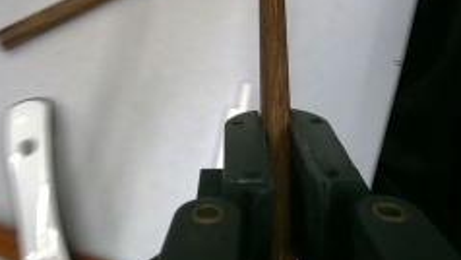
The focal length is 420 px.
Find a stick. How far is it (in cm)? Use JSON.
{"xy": [28, 28], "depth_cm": 16.4}
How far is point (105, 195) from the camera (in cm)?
16.5
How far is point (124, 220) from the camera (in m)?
0.165
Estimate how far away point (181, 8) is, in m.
0.182
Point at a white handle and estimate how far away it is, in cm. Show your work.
Location: (28, 138)
Opposite edges: (12, 196), (53, 191)
Span in the image = sqrt((53 - 12)^2 + (196 - 191)^2) = 41 px
Real span: about 1.4 cm
Distance = focal length * real span / span in the image = 420 * 1.4 / 41 = 14.3 cm
